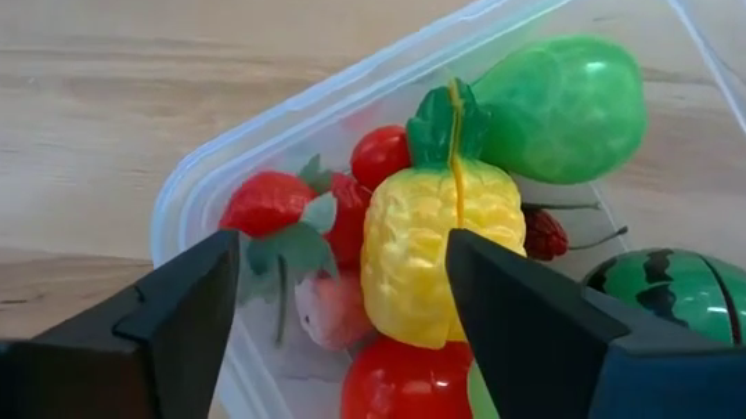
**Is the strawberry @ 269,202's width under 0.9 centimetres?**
no

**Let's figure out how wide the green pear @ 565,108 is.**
That'd be about 4.6 centimetres.

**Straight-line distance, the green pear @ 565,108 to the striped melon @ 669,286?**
6.2 centimetres or so.

